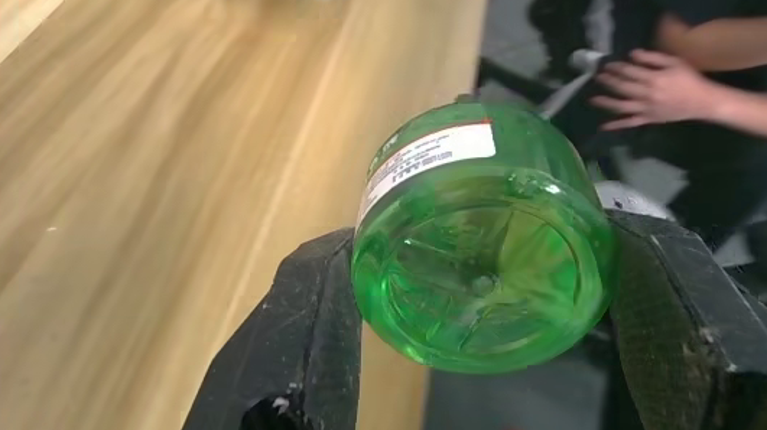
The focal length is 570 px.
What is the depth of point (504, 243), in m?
0.086
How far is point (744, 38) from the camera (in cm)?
80.7
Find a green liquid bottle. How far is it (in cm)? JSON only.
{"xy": [484, 260], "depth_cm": 8.9}
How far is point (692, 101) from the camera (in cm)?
82.9
